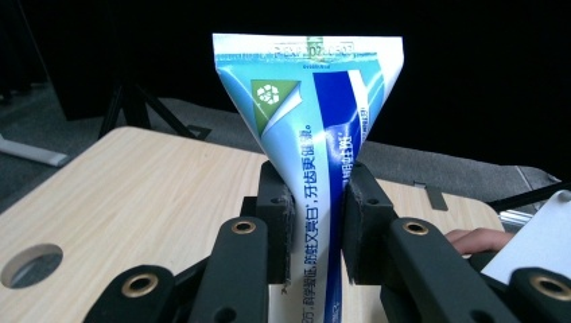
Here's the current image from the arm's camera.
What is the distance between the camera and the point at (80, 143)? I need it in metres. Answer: 1.475m
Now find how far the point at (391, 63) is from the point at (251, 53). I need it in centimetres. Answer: 4.4cm
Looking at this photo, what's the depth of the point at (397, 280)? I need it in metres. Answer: 0.070m
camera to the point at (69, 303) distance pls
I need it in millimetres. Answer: 265mm
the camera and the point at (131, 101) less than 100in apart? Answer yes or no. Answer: yes
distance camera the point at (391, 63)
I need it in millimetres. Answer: 92mm
